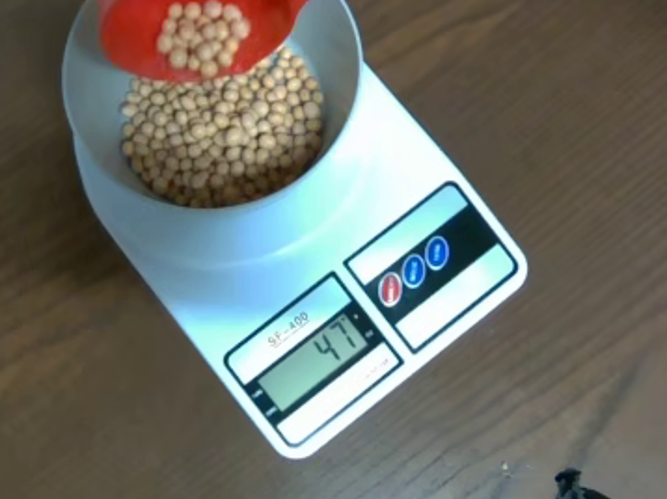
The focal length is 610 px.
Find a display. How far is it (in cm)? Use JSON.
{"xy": [332, 347], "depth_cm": 28.6}
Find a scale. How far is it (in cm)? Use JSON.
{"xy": [321, 282], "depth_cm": 28.7}
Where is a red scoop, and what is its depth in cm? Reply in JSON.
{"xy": [125, 38], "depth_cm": 20.3}
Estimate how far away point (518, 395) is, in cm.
29.7
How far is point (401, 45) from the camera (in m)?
0.325
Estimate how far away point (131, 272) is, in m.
0.313
